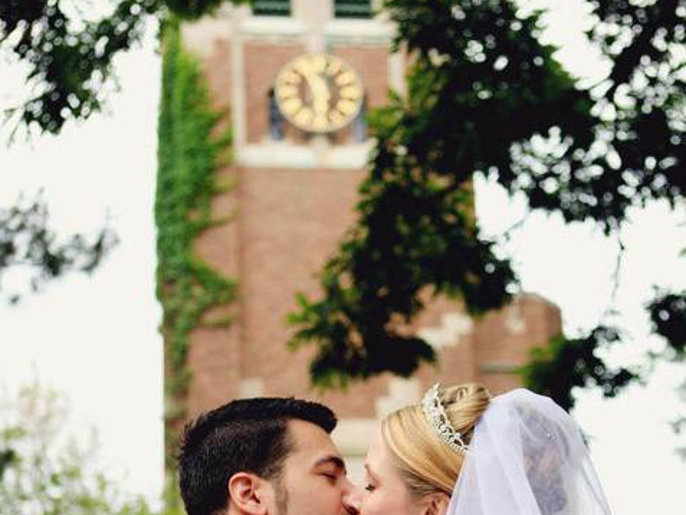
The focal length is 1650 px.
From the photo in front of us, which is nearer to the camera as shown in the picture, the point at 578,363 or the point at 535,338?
the point at 578,363

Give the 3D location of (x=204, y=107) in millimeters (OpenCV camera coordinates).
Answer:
(-2700, -2939, 32296)

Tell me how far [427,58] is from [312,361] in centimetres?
245

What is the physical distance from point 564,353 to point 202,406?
19.9 metres

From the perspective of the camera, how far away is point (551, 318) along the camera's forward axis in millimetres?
32836

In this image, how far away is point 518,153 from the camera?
1075 centimetres

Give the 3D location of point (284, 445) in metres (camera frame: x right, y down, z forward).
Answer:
(-0.16, 0.51, 4.53)

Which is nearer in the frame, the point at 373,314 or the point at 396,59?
the point at 373,314

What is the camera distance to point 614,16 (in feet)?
33.8

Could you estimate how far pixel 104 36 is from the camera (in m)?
11.0

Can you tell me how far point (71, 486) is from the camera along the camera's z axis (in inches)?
1250

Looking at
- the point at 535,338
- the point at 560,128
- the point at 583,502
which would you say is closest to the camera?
the point at 583,502

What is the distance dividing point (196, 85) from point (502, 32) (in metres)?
22.2

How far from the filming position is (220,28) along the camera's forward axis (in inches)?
1305

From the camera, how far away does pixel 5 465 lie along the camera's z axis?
653 inches

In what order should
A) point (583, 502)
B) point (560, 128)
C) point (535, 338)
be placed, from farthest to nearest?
1. point (535, 338)
2. point (560, 128)
3. point (583, 502)

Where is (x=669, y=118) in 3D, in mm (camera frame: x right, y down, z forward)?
(2087, -887, 10523)

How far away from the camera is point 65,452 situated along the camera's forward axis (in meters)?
32.2

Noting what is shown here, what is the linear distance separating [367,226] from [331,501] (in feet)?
25.3

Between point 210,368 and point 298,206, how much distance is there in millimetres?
3794

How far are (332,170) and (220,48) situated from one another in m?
3.35

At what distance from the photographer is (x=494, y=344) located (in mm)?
32323

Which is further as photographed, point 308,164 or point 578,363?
point 308,164
